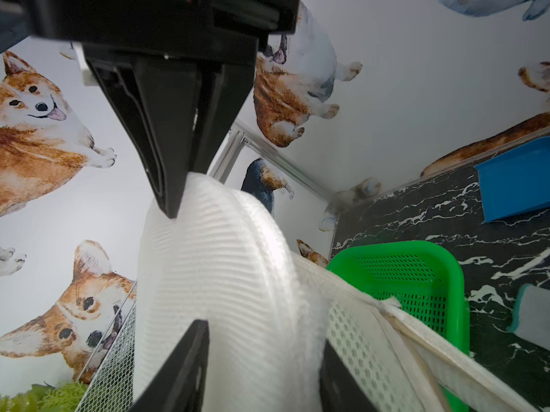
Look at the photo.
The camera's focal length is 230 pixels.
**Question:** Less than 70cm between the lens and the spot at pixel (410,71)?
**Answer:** Yes.

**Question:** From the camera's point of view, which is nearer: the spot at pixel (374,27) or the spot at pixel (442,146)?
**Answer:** The spot at pixel (374,27) is nearer.

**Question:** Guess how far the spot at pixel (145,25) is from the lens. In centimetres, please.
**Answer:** About 6.8cm from the camera.

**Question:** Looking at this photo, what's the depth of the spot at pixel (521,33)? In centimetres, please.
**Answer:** It's 38.7cm away.

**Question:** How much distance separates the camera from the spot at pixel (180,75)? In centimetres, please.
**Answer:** Maybe 8.6cm.

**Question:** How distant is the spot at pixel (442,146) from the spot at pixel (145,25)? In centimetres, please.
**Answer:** About 66.2cm apart.

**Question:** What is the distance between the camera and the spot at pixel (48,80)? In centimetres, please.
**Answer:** Roughly 47.2cm from the viewpoint.

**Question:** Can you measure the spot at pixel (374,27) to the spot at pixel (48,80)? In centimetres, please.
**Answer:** About 69.4cm, straight-line.

